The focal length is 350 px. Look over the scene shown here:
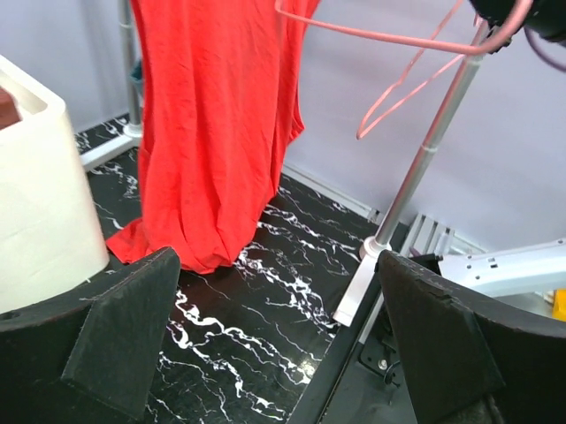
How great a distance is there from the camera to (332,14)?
26.04 inches

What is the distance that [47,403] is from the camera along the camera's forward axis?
7.0 centimetres

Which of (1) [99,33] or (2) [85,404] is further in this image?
(1) [99,33]

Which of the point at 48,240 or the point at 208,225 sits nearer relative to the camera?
the point at 48,240

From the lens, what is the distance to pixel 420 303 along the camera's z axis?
10.5 centimetres

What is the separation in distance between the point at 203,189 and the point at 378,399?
407mm

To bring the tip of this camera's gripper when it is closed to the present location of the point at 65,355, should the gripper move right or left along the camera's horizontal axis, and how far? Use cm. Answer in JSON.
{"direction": "left", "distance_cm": 4.5}

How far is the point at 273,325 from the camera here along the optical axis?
54.3 centimetres

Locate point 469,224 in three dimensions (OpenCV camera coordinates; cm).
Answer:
(41.2, 2.2, 76.3)

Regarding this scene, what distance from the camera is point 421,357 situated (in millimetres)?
105

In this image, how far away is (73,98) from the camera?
738 millimetres

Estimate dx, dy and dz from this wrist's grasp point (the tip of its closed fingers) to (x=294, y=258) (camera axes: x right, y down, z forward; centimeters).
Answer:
(2.0, 6.1, 49.5)

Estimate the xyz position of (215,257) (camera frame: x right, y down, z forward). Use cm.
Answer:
(-11.4, 7.0, 56.9)

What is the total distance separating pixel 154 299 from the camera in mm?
121

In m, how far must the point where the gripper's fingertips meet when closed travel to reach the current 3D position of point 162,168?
0.386

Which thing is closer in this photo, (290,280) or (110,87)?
(290,280)

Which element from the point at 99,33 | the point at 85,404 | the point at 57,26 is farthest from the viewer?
the point at 99,33

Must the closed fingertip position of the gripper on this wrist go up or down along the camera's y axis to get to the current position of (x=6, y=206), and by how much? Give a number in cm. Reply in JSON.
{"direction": "up", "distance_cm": 2.9}

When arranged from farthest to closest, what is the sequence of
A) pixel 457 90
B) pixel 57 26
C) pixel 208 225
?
pixel 57 26
pixel 208 225
pixel 457 90

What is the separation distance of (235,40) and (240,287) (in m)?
0.378

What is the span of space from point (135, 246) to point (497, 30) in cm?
52.5

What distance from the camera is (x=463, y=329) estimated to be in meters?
0.080

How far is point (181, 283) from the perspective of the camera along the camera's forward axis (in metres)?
0.562

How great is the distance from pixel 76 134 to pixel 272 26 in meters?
0.535

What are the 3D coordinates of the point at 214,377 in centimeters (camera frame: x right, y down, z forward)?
(-9.6, 22.4, 47.2)

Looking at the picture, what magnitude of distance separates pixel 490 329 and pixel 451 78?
26.20 inches

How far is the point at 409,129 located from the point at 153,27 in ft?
1.709
